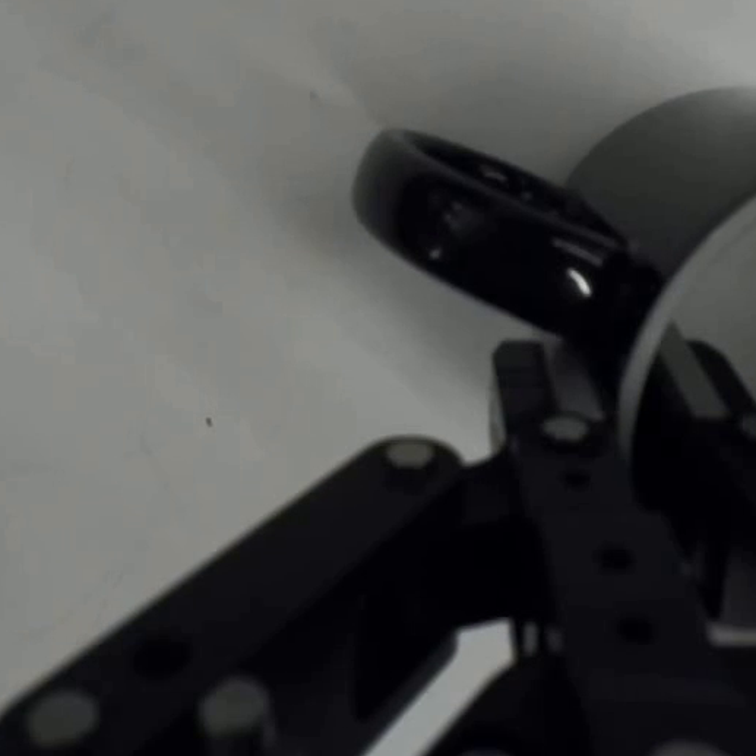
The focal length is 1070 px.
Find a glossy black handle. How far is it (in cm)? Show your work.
Pixel: (471, 217)
Endpoints: (359, 169), (648, 302)
Size in pixels = √((648 - 359)² + (302 - 169)²) = 318 px
Real size ≈ 4.7 cm
Depth = focal length × real size / size in pixels = 1070 × 4.7 / 318 = 15.8 cm
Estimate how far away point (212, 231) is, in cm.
23.4
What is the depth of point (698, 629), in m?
0.090
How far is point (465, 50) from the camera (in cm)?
22.5
